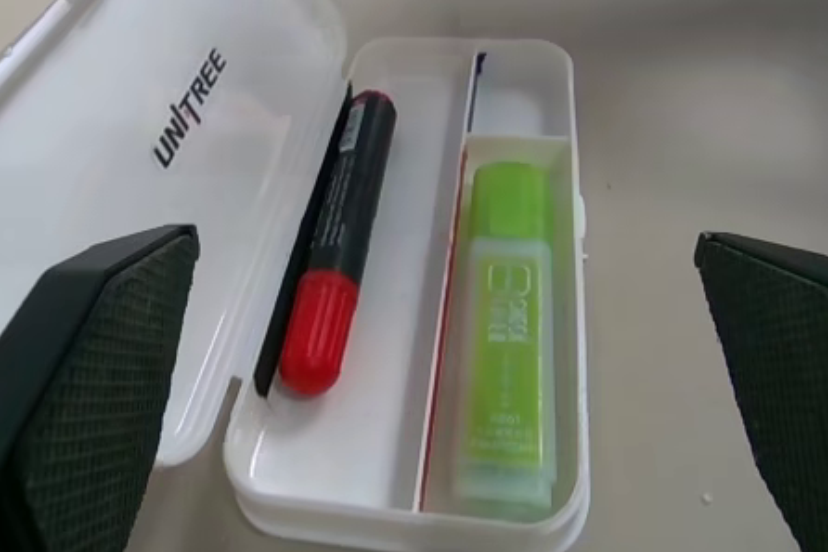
Can you estimate how far the red marker near 336,242 is from the lime-green marker near 511,318? Use centimeters.
5.6 cm
width of the red marker near 336,242? Use centimeters.
1.7 cm
